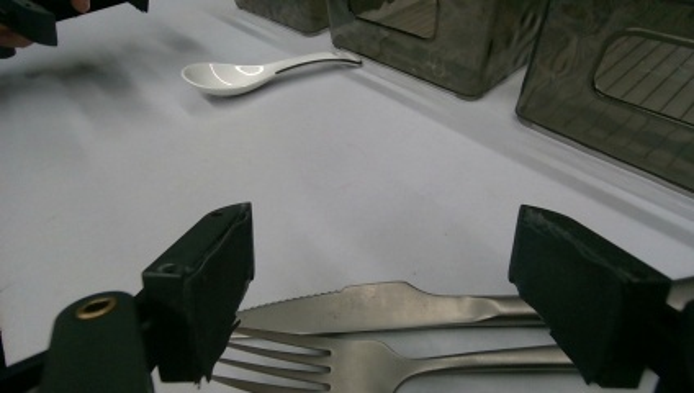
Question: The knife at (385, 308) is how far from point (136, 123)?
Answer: Estimated: 9.1 in.

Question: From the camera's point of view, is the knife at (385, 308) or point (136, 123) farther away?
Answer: Point (136, 123), it's more distant.

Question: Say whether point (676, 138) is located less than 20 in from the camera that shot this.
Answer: Yes.

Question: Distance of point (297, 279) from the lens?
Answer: Point (297, 279) sits about 6.1 in away.

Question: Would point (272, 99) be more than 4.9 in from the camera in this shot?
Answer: Yes.

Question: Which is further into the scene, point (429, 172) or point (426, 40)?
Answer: The more distant is point (426, 40).

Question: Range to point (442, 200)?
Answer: Around 7.0 in.

